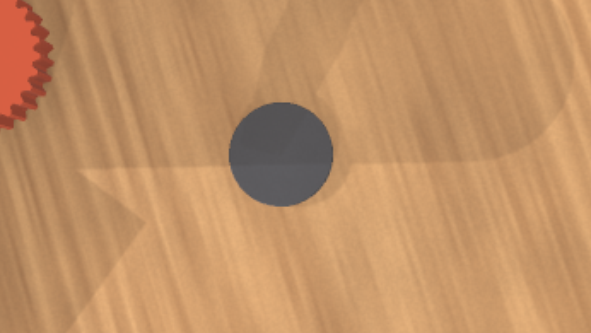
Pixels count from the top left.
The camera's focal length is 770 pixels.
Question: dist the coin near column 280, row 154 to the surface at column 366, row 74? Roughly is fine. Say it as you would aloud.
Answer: twenty-seven millimetres

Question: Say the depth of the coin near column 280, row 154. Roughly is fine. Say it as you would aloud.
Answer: one hundred seventy-five millimetres

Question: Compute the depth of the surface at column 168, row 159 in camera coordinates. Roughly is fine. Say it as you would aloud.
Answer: one hundred eighty millimetres

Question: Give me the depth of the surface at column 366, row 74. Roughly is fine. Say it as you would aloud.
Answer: one hundred seventy-six millimetres

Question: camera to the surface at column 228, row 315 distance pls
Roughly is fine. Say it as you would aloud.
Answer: one hundred seventy-five millimetres

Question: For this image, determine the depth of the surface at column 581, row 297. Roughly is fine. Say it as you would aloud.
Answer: one hundred sixty-seven millimetres

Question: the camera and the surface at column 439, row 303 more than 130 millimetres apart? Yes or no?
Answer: yes

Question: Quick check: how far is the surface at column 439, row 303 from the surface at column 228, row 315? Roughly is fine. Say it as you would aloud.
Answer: forty-eight millimetres

